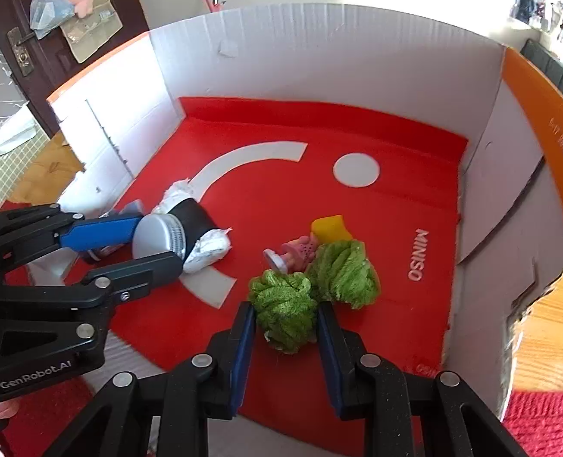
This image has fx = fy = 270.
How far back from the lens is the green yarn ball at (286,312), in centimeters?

Around 10.5 cm.

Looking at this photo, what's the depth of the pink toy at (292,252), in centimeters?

Around 13.5 cm.

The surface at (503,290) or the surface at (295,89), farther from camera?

The surface at (295,89).

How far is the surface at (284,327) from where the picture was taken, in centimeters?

Around 10.4 cm.

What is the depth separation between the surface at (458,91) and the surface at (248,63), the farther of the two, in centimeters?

Around 5.4 cm.

